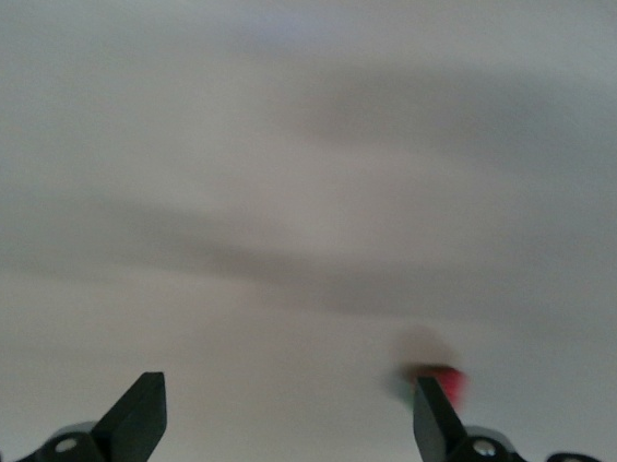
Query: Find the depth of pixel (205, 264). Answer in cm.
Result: 24.2 cm.
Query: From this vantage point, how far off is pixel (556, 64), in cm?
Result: 19.2 cm.
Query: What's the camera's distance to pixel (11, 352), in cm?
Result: 27.1 cm.
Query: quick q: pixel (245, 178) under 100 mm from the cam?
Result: No.
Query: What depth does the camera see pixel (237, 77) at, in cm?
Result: 19.7 cm.
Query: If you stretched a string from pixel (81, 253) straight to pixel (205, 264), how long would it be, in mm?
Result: 69 mm.
